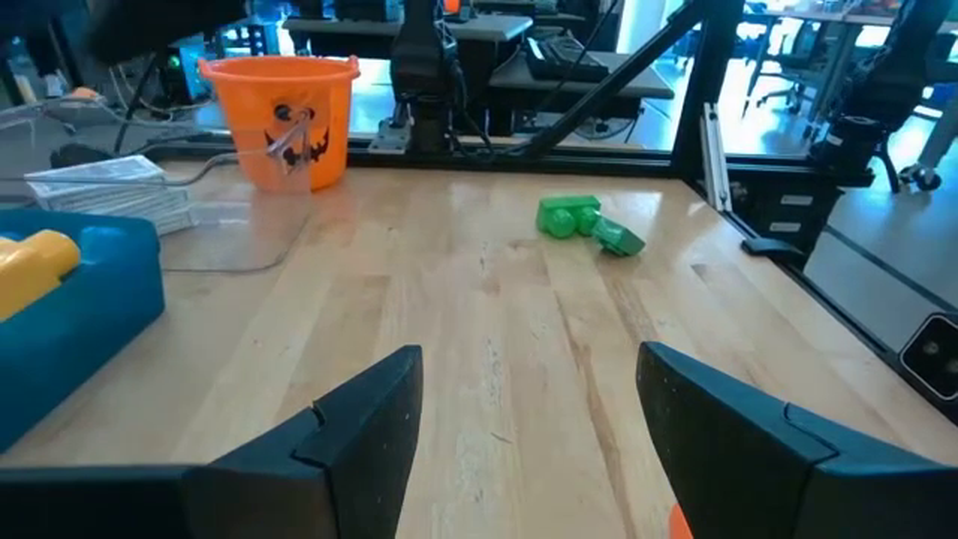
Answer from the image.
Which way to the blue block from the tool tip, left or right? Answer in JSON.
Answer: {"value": "left"}
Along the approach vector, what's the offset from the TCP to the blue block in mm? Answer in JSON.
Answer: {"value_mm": 149}
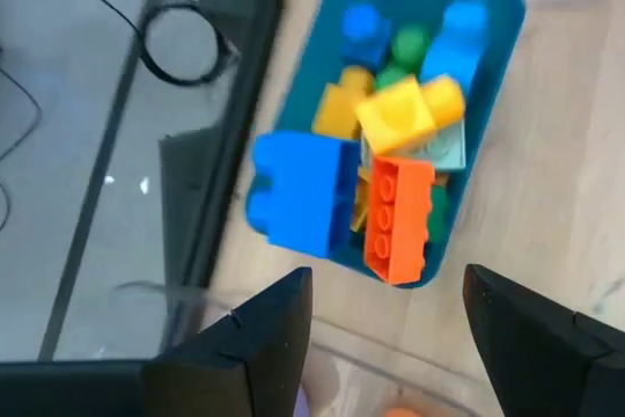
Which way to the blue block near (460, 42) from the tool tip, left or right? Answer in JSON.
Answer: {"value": "right"}
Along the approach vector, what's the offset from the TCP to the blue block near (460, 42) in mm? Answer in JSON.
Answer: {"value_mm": 147}
